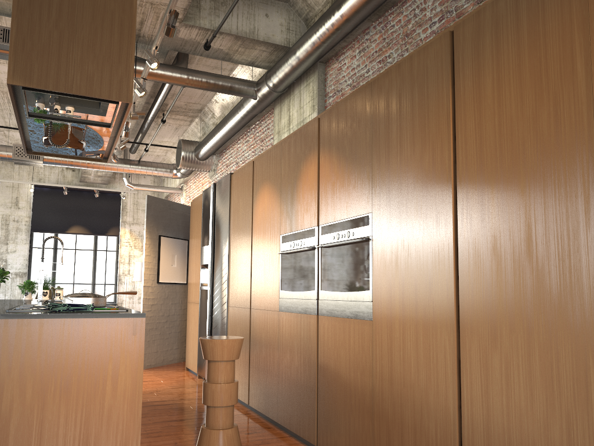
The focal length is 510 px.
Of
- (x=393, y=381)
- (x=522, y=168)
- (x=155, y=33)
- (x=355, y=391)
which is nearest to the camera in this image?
(x=522, y=168)

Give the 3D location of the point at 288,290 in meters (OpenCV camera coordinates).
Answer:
(-0.09, 0.51, 5.16)

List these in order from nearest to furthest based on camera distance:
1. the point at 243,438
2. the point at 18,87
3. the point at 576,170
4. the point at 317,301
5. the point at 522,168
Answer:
the point at 576,170, the point at 522,168, the point at 18,87, the point at 317,301, the point at 243,438

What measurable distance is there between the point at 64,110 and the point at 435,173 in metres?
2.38

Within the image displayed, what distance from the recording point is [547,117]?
2462 mm

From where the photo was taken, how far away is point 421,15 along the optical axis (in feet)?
16.1

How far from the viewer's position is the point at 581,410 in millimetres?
2226

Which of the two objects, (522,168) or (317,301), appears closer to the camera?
(522,168)

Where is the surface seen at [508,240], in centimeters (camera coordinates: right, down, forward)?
(109, 1, 264)

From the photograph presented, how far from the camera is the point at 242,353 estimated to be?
20.7 feet

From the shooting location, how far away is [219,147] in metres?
10.2

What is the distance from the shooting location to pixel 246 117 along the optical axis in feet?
27.4

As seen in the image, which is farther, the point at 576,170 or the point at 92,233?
the point at 92,233

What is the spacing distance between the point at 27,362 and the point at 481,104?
2811 mm

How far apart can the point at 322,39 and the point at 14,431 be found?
4.84m

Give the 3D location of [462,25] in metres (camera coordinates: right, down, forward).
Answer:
(0.98, -1.26, 3.04)

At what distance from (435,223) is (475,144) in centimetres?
54

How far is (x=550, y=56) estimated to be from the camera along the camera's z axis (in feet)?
8.10

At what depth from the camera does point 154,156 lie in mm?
14931

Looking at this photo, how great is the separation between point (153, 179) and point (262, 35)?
1083 centimetres

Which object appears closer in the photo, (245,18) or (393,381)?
(393,381)

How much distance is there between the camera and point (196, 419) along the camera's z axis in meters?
5.59

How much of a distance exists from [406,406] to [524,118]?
1891 mm
